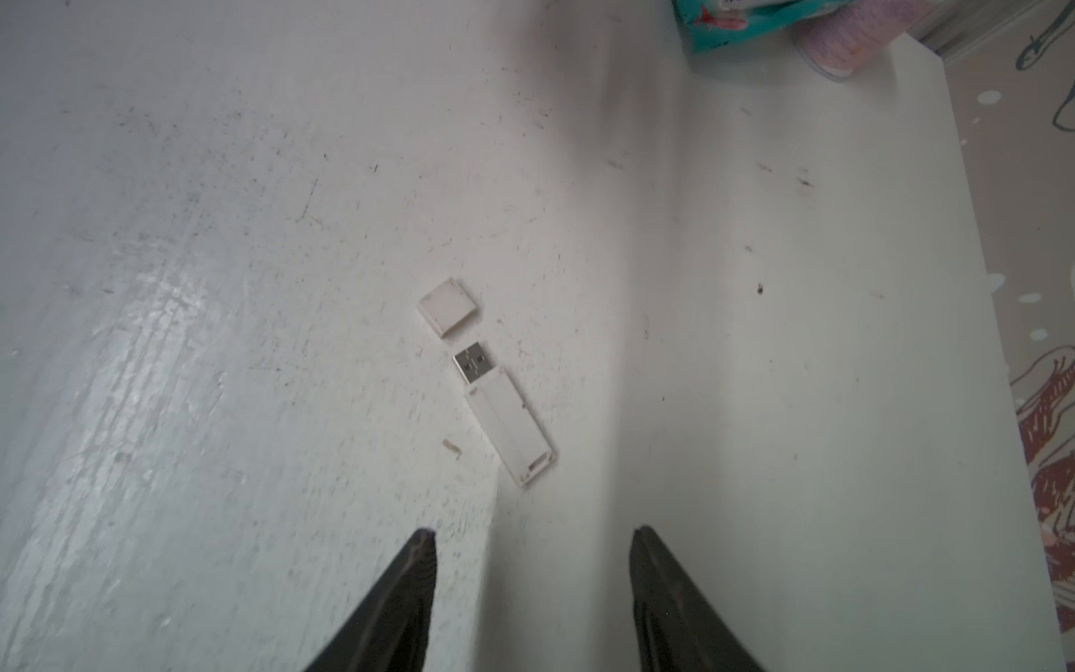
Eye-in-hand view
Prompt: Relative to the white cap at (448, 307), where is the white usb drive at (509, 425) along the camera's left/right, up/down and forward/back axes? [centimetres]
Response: right: 2.4, down: 4.3, back: 0.3

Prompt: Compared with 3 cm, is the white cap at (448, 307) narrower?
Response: Yes.

